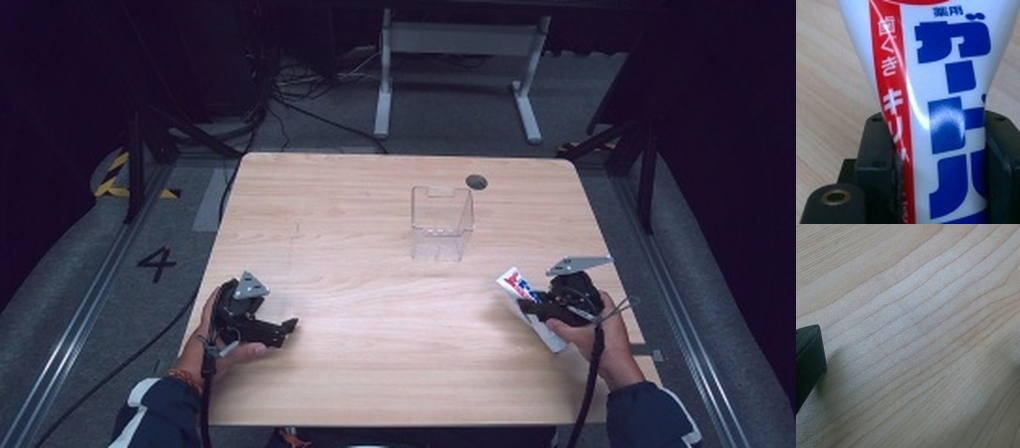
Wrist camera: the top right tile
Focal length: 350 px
Work out how far the toothpaste tube at (941,81) is from the camera's viewpoint.
1) 3.9 centimetres 2) 7.8 centimetres
=> 2
From the camera, how far is point (933,89)?
1) 7.8 centimetres 2) 15.4 centimetres
=> 1
i need the depth for point (967,43)
1) 7.9 centimetres 2) 5.0 centimetres
=> 1
